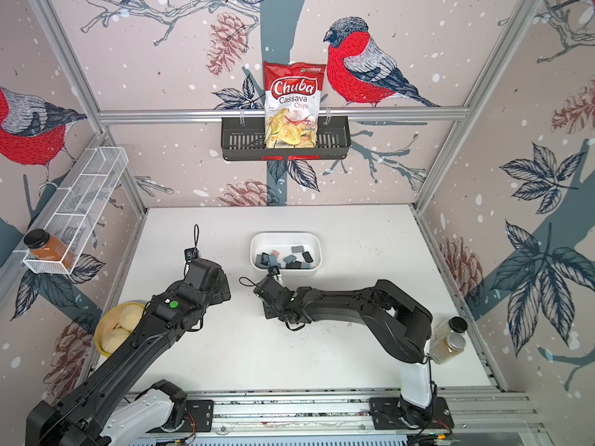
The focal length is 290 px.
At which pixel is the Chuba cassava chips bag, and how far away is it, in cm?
(292, 115), 86.7 cm
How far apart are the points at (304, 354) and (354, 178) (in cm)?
72.4
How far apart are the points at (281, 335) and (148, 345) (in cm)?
48.6
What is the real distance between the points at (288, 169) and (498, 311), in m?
0.830
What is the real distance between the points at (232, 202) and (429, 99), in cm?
80.8
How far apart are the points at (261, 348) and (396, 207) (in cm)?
81.7
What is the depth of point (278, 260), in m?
1.048
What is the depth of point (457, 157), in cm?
103.2
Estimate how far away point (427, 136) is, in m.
1.053
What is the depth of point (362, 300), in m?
0.548
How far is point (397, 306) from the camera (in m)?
0.555
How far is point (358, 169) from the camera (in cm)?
117.0
